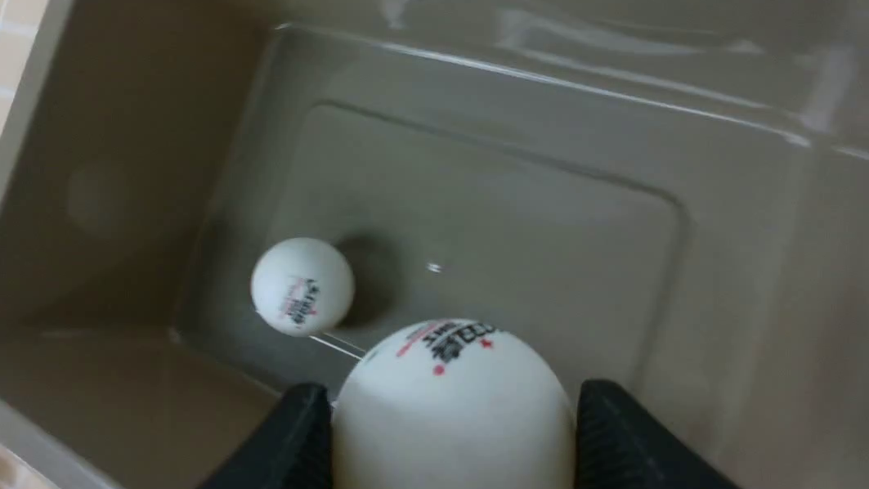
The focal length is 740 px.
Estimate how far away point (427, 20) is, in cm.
30.9
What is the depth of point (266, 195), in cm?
34.3
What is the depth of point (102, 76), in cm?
31.6
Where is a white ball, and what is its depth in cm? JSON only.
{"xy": [454, 431], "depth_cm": 10.3}
